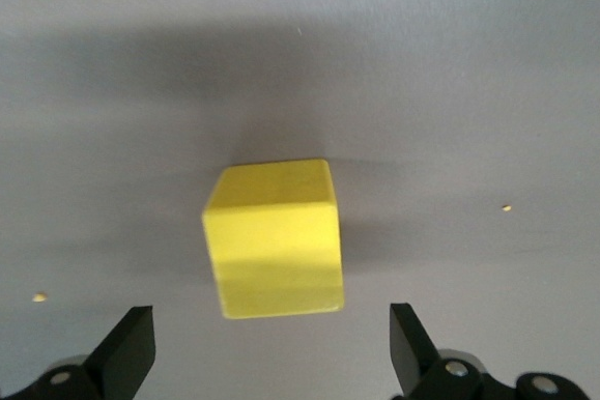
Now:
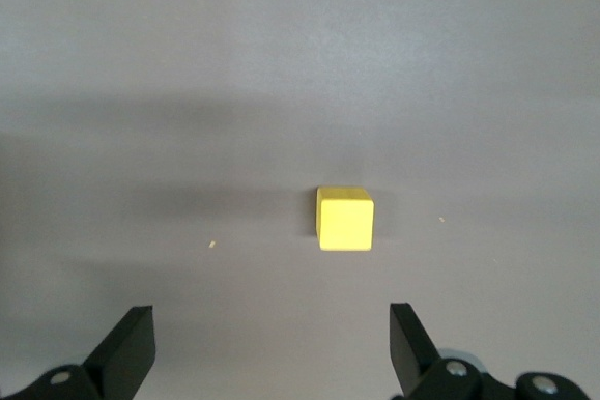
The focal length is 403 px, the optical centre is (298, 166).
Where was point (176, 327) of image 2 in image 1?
out of view
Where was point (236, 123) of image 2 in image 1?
[15, 49]
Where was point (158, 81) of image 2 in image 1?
out of view
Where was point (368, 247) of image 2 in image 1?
[333, 304]
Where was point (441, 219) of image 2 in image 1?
[498, 209]
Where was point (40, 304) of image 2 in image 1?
out of view
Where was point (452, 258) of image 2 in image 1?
[521, 282]
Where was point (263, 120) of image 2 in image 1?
[72, 35]
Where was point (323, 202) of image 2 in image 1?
[212, 216]
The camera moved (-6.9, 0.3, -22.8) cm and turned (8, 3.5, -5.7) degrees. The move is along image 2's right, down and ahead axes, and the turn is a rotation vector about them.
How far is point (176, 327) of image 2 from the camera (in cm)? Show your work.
Same point in image 1: out of view, so can't triangulate
Depth by eye: about 44.7 cm
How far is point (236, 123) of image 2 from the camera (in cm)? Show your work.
Same point in image 1: (15, 49)
Lens distortion: small
With the camera's turn undone = (15, 49) rotated by (-8, -3.5, 5.7) degrees = (-2, 76)
Shift in x = -2 - 236 = -238 px
Pixels from centre = -2 - 298 = -300 px
Depth = (focal length * move right - pixels from centre * move ahead) / shift = (403 * (-6.9) - (-300) * (-22.8)) / (-238) = (-2780.7 - 6840) / (-238) = -9620.7 / (-238) = 40.4 cm
